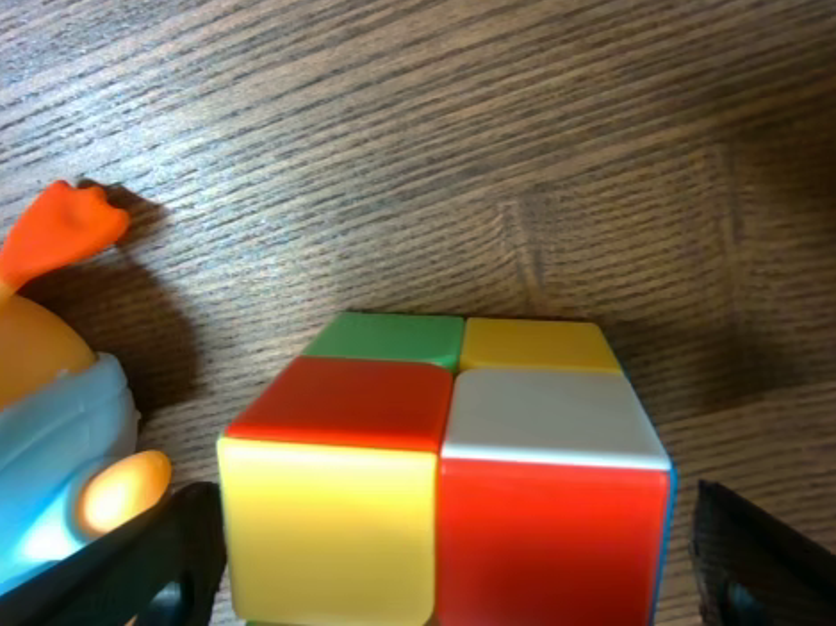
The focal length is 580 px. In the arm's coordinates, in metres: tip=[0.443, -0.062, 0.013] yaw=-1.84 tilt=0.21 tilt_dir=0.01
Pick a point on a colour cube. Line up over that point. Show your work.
Colour cube: pixel (446, 468)
Where the gripper would land: (462, 443)
Gap right in the image ≈ 0.001 m
Gap up in the image ≈ 0.024 m (measured in the arm's xy plane; from this camera angle, the point appears below the landing spot)
Image right, in the arm's axes = (cos(yaw), sin(yaw)) = (cos(-1.84), sin(-1.84)) = (-0.266, -0.964)
Image up, in the arm's axes = (-sin(yaw), cos(yaw)) = (0.964, -0.266)
Move = gap right * image right + gap up * image up = 0.001 * (-0.266, -0.964) + 0.024 * (0.964, -0.266) = (0.023, -0.007) m
New position = tip + move = (0.443, -0.062) + (0.023, -0.007) = (0.466, -0.069) m
Length of the move = sqrt(0.023^2 + (-0.007)^2) = 0.024 m
Lined up already (within 0.02 m)? 0.024 >= 0.02, so no
